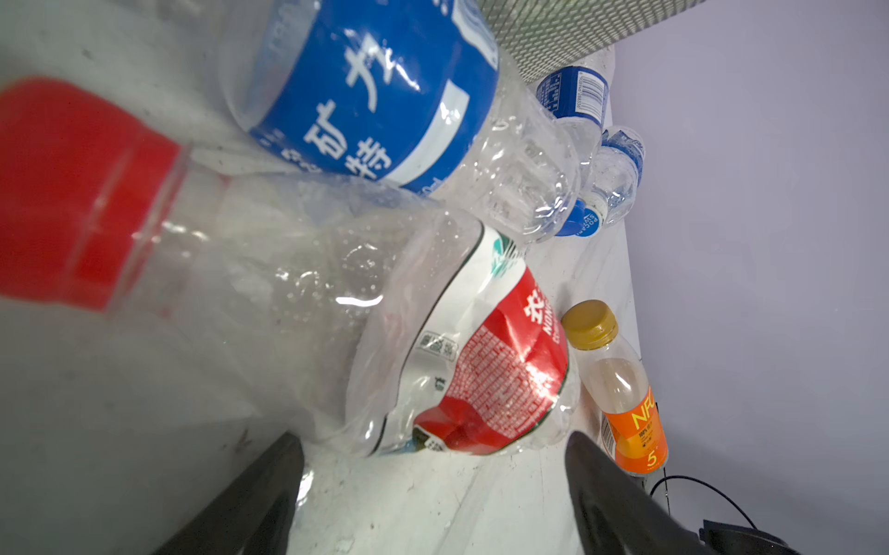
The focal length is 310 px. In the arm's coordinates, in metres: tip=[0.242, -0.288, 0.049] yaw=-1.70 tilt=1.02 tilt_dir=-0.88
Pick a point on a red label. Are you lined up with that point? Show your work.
Red label: pixel (501, 394)
Spot straight below the gripper: (362, 433)
Offset right in the image ≈ 0.021 m
Offset up in the image ≈ 0.015 m
Image right, in the arm's axes = (cos(yaw), sin(yaw)) = (cos(-1.70), sin(-1.70)) = (-0.129, -0.992)
Image up, in the arm's axes = (-sin(yaw), cos(yaw)) = (0.992, -0.129)
Move = offset right × image right + offset up × image up = 0.021 × (-0.129, -0.992) + 0.015 × (0.992, -0.129) = (0.012, -0.023) m
New position = tip + move = (0.242, -0.288) + (0.012, -0.023) = (0.254, -0.311) m
Length of the move = √(0.012² + (-0.023)²) = 0.026 m
Lined up (within 0.02 m)? 0.026 ≥ 0.02, so no
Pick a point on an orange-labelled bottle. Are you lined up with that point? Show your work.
Orange-labelled bottle: pixel (612, 373)
Spot straight below the gripper: (362, 433)
Offset right in the image ≈ 0.211 m
Offset up in the image ≈ 0.008 m
Image right, in the arm's axes = (cos(yaw), sin(yaw)) = (cos(-1.70), sin(-1.70)) = (-0.129, -0.992)
Image up, in the arm's axes = (-sin(yaw), cos(yaw)) = (0.992, -0.129)
Move = offset right × image right + offset up × image up = 0.211 × (-0.129, -0.992) + 0.008 × (0.992, -0.129) = (-0.019, -0.210) m
New position = tip + move = (0.242, -0.288) + (-0.019, -0.210) = (0.223, -0.498) m
Length of the move = √((-0.019)² + (-0.210)²) = 0.211 m
Lined up (within 0.02 m)? 0.211 ≥ 0.02, so no
